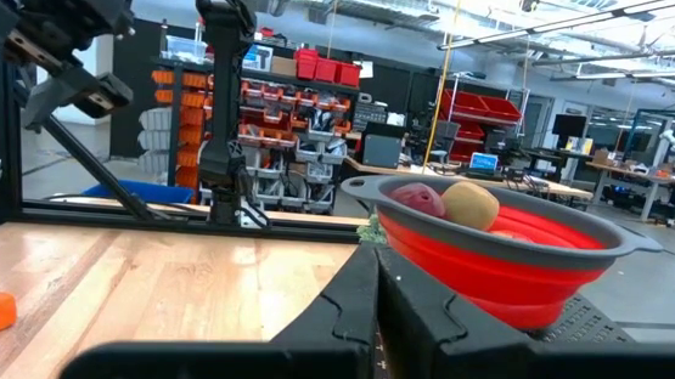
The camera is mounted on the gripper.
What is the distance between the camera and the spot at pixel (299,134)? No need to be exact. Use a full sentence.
The spot at pixel (299,134) lies at roughly 2.4 m from the camera.
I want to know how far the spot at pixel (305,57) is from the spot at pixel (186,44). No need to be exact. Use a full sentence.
Between the spot at pixel (305,57) and the spot at pixel (186,44), the distance is 1.0 m.
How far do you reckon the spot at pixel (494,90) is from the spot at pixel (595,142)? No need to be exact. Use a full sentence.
From the spot at pixel (494,90) to the spot at pixel (595,142) it is 1.6 m.
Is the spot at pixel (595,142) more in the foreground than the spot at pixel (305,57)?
No
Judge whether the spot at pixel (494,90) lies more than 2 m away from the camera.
Yes
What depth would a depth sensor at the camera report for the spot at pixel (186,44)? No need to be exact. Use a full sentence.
From where the picture was taken, the spot at pixel (186,44) is about 2.7 m away.
